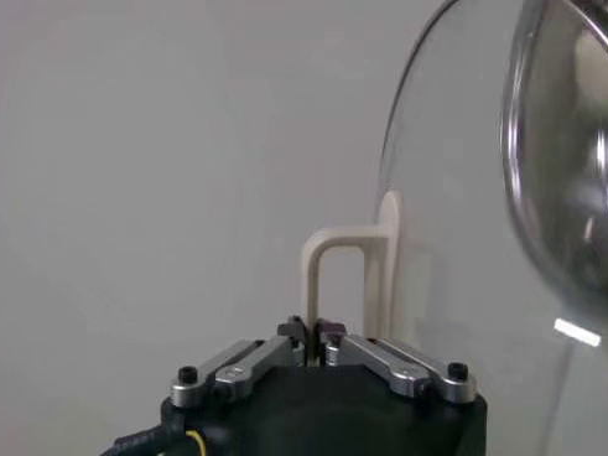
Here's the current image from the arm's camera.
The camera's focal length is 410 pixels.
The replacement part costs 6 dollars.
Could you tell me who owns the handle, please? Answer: Sorry, I can't tell who owns it from the photo.
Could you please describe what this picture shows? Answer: A black robot gripper with metal linkages is at a cream-coloured handle attached to a clear, curved panel, with a shiny rounded metallic object at the right and a plain grey background.
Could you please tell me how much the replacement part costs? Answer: The replacement part costs 6 dollars.
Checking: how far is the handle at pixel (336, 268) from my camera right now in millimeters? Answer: ~532 mm
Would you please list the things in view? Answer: Gripper, cream handle, clear curved panel, shiny metallic object, cable.
